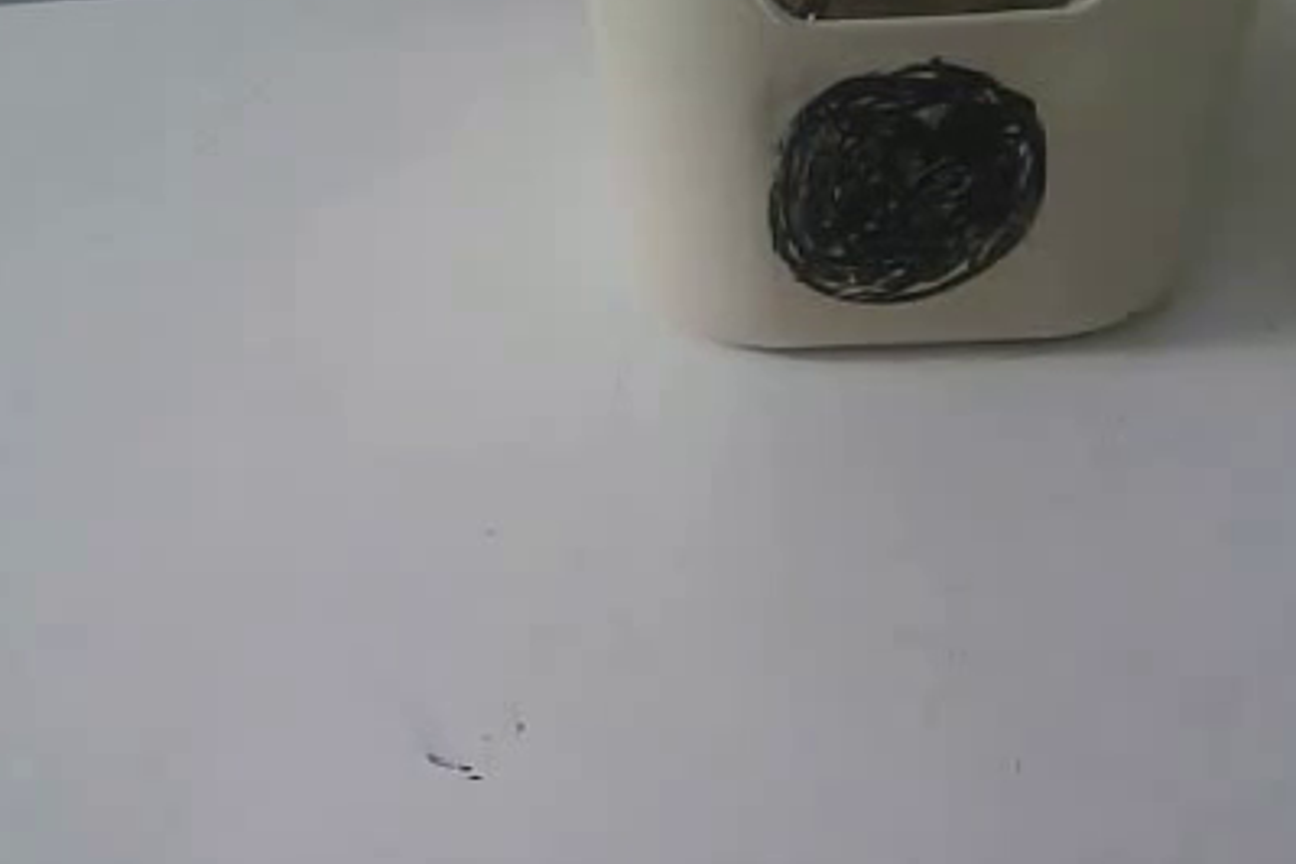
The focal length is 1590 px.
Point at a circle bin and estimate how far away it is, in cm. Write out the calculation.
Location: (920, 177)
Edge pixels: (618, 147), (1209, 147)
Size in the image = 1209 - 618 = 591 px
Actual size ≈ 13.5 cm
Distance = focal length · actual size / size in the image = 1590 · 13.5 / 591 = 36.3 cm
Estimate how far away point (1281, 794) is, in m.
0.288
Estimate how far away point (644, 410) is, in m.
0.394
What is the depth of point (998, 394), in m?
0.392
